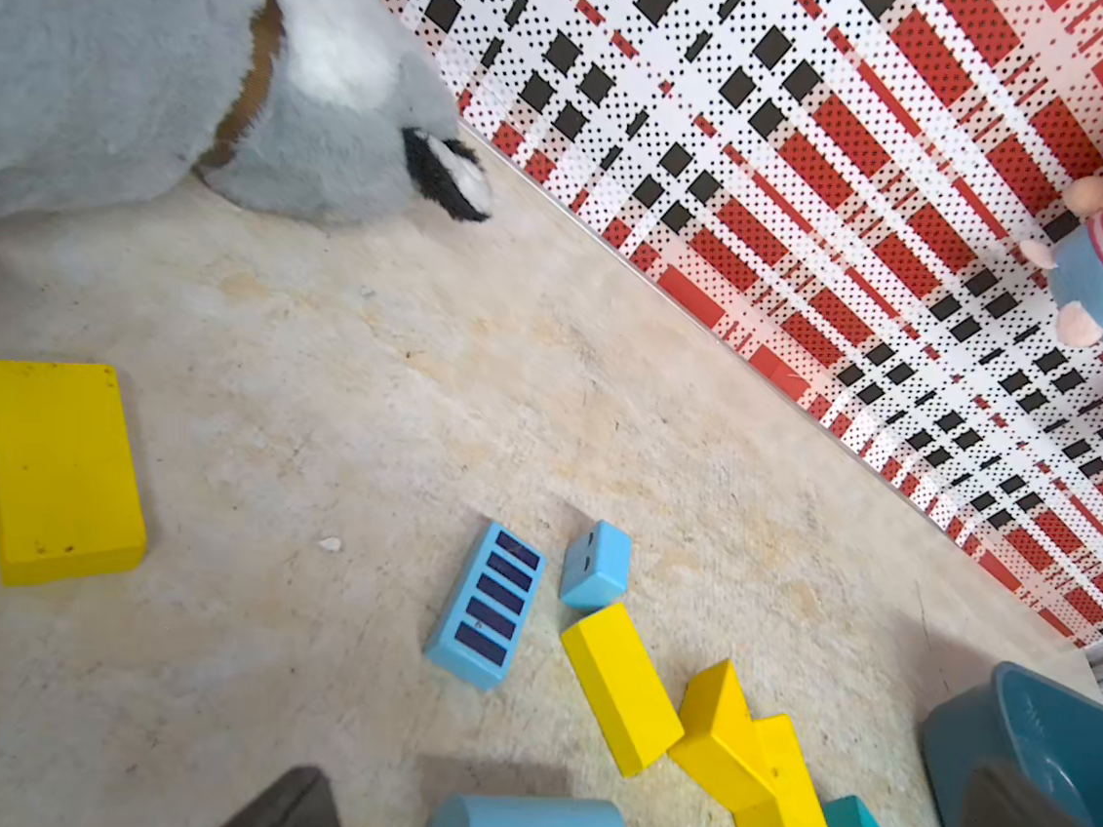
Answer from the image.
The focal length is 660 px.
> For the yellow brick located at (723, 756) to end up at the chunky yellow block located at (65, 495), does it shift right or left?
left
> Is the chunky yellow block located at (65, 495) at a larger or smaller distance from the camera than the yellow brick located at (723, 756)? Say farther or closer.
closer
> In this wrist-camera shot, is the light-blue block located at (482, 625) to the right or the left of the yellow brick located at (723, 756)?
left
> Moving the chunky yellow block located at (65, 495) toward the yellow brick located at (723, 756): up or down, as seen in the picture?
down
